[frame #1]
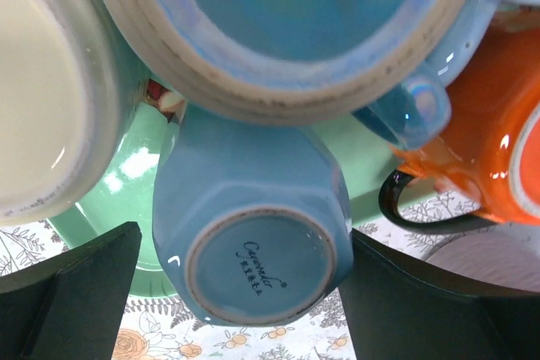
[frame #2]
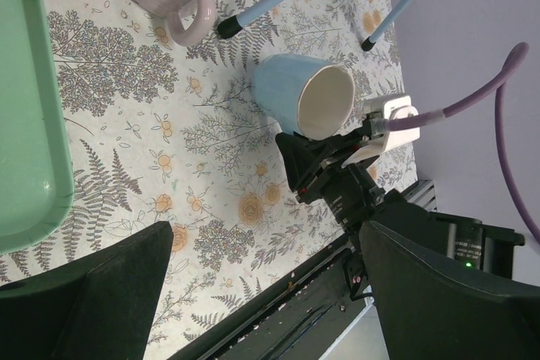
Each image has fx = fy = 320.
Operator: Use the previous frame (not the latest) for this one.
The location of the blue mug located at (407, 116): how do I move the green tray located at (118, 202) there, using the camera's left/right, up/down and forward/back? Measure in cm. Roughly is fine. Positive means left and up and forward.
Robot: -13, +3, -11
